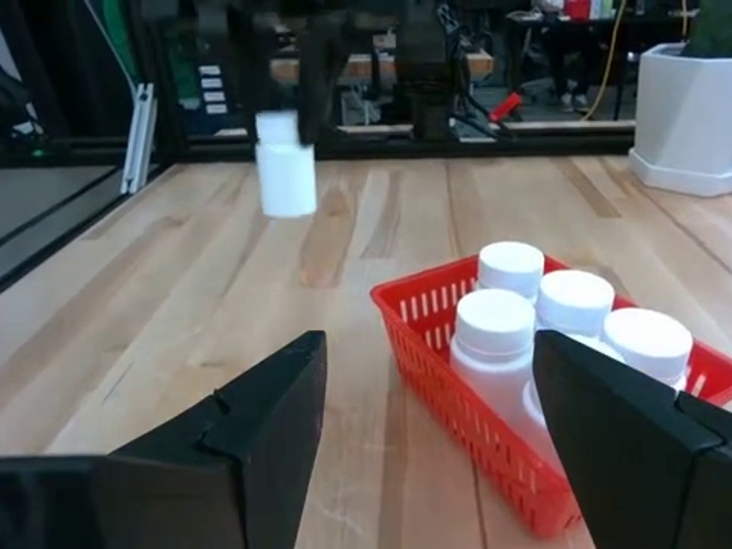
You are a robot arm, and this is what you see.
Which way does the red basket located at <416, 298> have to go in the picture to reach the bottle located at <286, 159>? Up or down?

up

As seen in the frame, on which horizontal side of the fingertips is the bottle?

left

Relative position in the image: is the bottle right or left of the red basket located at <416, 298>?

left

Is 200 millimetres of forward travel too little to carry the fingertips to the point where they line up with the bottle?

yes

